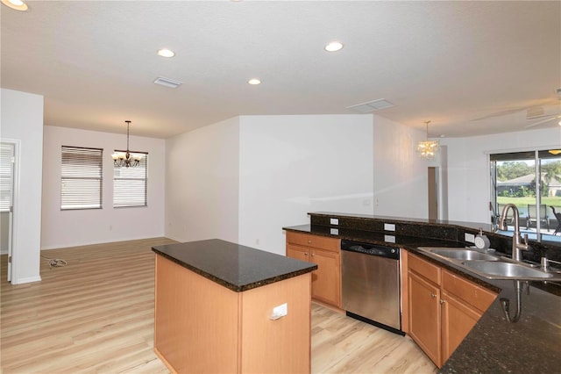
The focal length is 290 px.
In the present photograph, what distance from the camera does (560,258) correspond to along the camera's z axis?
1.88 meters

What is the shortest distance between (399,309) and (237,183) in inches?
139

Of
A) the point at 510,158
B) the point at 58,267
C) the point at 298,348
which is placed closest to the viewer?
the point at 298,348

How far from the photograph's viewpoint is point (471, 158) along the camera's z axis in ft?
25.9

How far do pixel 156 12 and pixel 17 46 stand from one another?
1696 mm

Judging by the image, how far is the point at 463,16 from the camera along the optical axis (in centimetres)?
229

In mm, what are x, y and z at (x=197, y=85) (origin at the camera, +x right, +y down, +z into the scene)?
(-1091, -1334, 3854)

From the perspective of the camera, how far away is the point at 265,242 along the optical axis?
5.43 m

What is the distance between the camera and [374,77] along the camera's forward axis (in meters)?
3.56

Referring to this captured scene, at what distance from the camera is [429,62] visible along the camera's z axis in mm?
3133

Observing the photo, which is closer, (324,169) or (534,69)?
(534,69)

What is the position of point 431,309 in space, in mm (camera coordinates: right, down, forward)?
(1193, 965, 2309)

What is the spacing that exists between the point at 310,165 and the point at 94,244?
5.63 metres

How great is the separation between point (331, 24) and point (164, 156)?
274 inches

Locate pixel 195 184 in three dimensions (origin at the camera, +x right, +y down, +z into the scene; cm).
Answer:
(-200, -5, 685)

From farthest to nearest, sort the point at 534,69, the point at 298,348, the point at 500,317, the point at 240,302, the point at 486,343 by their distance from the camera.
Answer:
the point at 534,69, the point at 298,348, the point at 240,302, the point at 500,317, the point at 486,343

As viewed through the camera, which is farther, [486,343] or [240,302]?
[240,302]

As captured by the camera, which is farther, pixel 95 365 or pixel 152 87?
pixel 152 87

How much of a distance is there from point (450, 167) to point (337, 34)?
7.08 meters

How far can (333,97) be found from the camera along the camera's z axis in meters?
4.32

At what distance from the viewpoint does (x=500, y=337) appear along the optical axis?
1053mm

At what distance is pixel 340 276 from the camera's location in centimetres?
322

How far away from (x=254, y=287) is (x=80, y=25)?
2570mm
